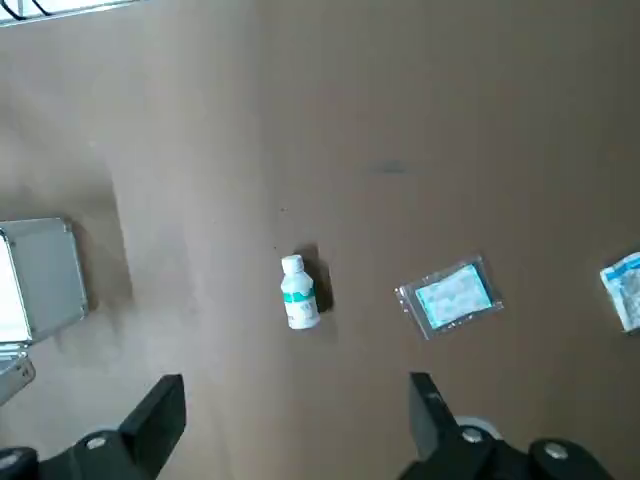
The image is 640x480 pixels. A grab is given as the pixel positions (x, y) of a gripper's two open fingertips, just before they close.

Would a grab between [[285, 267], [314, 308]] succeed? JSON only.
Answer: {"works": false, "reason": "too_narrow"}

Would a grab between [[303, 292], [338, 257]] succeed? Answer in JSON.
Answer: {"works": false, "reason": "finger_hits_object"}

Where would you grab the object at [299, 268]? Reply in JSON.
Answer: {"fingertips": [[279, 290], [321, 284]]}

